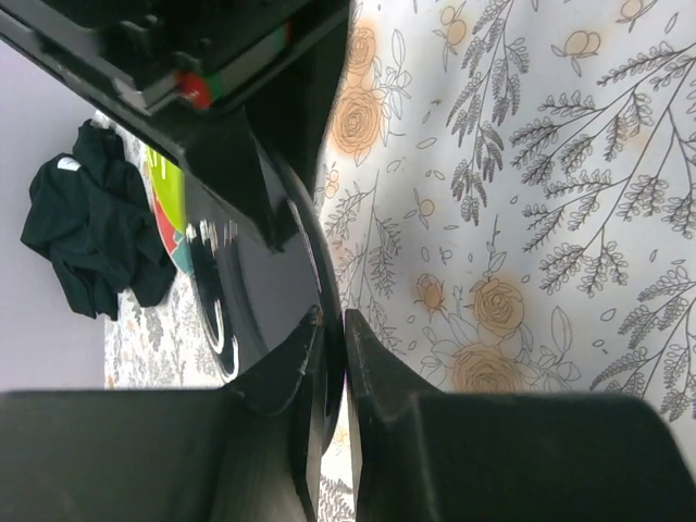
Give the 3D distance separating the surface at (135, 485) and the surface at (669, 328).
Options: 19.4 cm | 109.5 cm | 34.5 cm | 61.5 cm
19.4 cm
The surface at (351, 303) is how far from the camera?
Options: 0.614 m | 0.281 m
0.281 m
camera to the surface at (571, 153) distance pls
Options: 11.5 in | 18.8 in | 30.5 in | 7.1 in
7.1 in
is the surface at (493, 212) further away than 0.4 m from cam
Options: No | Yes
No
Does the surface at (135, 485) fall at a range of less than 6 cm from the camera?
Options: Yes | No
Yes
